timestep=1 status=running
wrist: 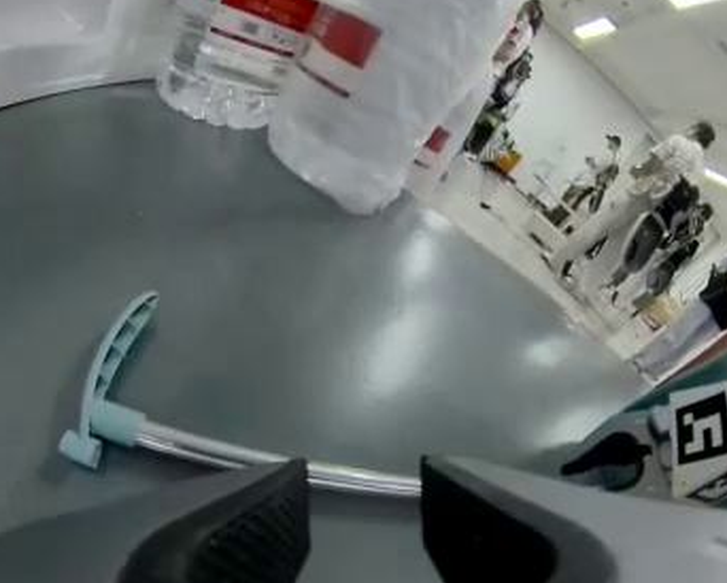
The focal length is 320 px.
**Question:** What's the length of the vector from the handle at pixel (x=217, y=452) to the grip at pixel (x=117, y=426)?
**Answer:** 6.4cm

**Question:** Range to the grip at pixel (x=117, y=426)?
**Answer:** 15.5cm

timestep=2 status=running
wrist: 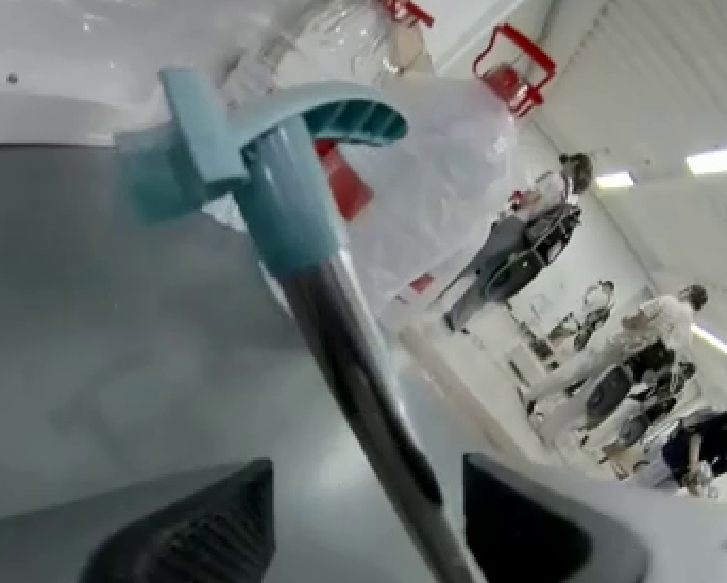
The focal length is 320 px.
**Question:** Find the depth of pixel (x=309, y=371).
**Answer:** 49.9cm

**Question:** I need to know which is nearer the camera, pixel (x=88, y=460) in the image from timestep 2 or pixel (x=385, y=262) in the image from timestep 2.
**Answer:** pixel (x=88, y=460) in the image from timestep 2

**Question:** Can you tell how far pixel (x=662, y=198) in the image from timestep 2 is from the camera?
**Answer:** 324.8cm

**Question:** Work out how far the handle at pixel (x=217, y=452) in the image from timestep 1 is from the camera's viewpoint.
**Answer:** 18.2cm

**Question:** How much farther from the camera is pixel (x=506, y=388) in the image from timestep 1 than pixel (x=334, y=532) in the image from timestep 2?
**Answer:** 7.6cm

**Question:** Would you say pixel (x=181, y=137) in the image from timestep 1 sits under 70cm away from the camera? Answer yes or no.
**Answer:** yes

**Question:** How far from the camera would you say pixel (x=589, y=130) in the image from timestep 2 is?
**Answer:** 388.3cm

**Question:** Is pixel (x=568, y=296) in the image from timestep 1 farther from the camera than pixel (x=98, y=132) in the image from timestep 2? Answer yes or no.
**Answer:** yes

